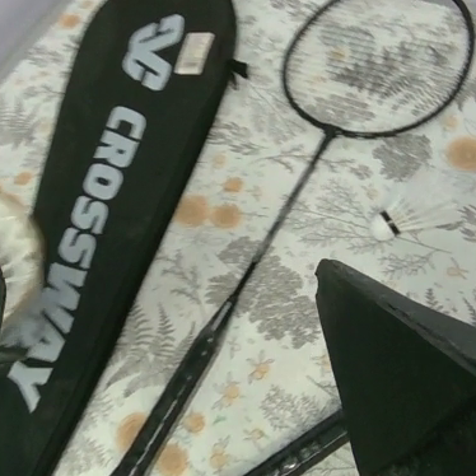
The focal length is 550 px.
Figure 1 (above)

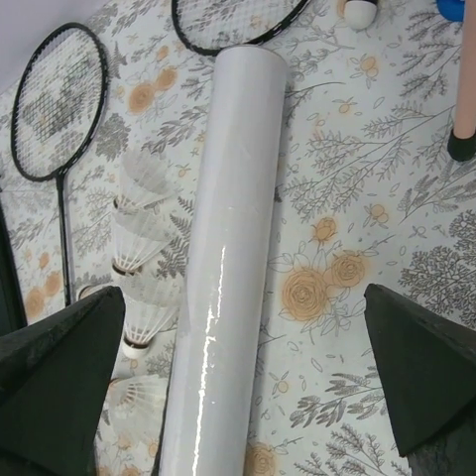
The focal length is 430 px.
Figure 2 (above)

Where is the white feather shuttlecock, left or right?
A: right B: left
B: left
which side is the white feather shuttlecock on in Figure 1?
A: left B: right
B: right
